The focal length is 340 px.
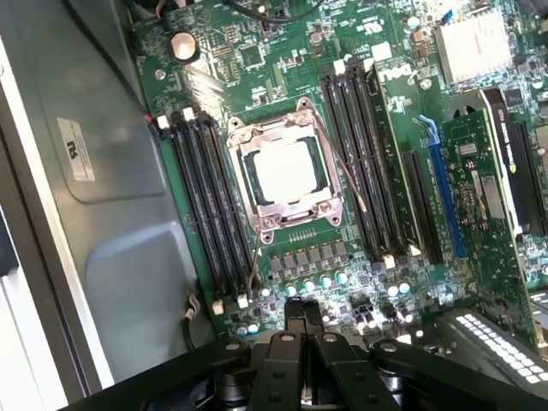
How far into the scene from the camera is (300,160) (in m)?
0.26

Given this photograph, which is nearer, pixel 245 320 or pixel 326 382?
pixel 326 382

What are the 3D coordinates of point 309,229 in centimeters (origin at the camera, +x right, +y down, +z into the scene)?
(2.8, 1.6, 26.8)

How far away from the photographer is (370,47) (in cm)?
25.4

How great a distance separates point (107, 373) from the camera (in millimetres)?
124

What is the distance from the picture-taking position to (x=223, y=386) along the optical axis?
0.308ft

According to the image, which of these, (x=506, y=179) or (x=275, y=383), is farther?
(x=506, y=179)

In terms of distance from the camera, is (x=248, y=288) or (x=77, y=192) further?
(x=248, y=288)

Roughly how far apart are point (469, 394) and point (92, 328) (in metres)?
0.12

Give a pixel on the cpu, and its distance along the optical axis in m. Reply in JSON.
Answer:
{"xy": [289, 169], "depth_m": 0.257}

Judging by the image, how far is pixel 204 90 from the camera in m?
0.26

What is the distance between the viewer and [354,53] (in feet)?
0.84

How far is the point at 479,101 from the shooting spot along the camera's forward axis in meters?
0.19

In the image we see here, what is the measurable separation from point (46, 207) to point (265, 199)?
159 millimetres

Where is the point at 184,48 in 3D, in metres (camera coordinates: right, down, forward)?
(-0.068, -0.123, 0.256)

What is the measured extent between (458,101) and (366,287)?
0.15 meters

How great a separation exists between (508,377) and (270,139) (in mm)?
211

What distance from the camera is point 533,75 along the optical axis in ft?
0.82
